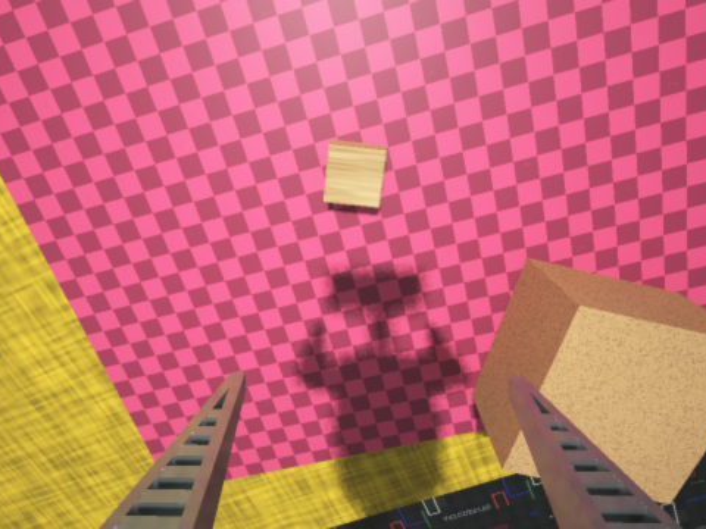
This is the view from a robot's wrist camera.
From this vantage point, how far off is the spot at x=68, y=229, in meters?
0.322
distance from camera to the cube @ x=355, y=174, in meters?
0.272
Give me the direct distance from the cube @ x=355, y=174 to the box @ x=617, y=372. In meters, please.
0.198
